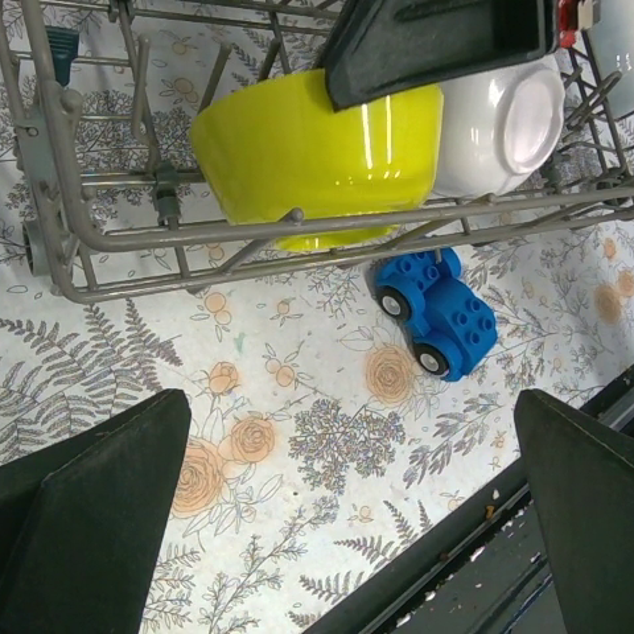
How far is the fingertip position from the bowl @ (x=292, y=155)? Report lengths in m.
Approximately 0.10 m.

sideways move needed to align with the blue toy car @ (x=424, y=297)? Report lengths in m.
Right: 0.04 m.

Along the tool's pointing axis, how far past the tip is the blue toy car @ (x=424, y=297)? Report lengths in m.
Approximately 0.18 m.

